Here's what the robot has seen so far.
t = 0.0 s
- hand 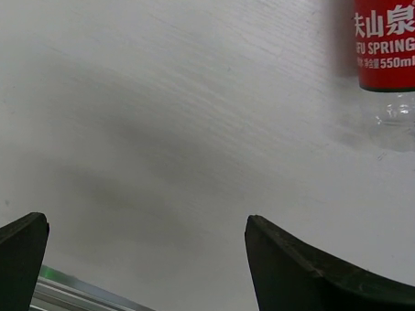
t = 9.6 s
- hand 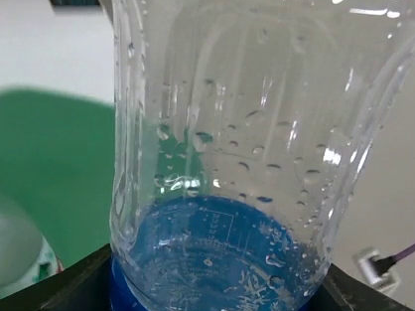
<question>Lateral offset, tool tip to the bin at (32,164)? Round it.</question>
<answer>Relative to the jaws, the side-to-side position of the bin at (32,164) is 6 inches left.</answer>
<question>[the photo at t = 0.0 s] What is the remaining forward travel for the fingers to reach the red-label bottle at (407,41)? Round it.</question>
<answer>The forward distance from the fingertips along the tool axis to the red-label bottle at (407,41) is 3 inches.</answer>
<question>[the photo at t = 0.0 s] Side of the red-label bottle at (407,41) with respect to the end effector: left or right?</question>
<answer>The side of the gripper that the red-label bottle at (407,41) is on is the right.</answer>
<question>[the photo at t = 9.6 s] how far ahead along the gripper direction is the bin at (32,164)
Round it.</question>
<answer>In the gripper's forward direction, the gap from the tips to the bin at (32,164) measures 6 inches.</answer>
